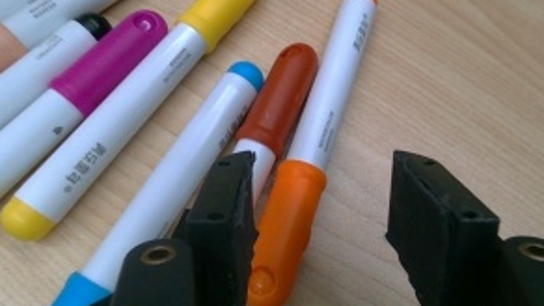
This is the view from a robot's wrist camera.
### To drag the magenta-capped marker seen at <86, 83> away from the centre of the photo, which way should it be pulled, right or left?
left

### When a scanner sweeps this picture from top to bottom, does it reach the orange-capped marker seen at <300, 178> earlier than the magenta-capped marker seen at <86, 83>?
no

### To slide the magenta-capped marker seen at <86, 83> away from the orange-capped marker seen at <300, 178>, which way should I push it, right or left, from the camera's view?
left

